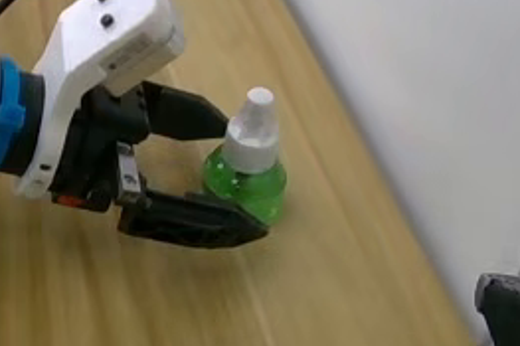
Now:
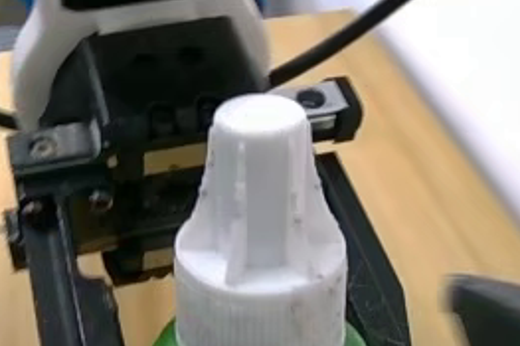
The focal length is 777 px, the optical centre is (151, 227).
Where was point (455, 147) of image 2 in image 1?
[309, 61]
